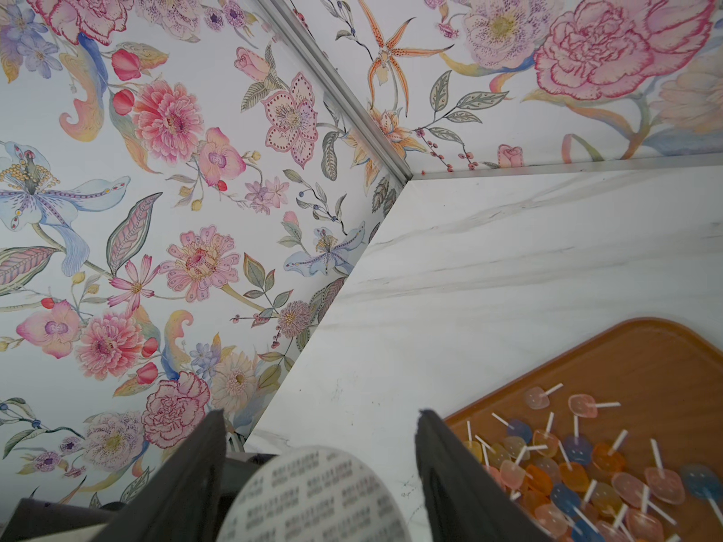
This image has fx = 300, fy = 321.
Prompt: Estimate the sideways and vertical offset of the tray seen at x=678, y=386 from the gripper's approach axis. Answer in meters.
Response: Move 0.321 m to the right and 0.130 m down.

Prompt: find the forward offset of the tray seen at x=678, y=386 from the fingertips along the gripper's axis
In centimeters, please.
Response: The tray seen at x=678, y=386: 13.7 cm.

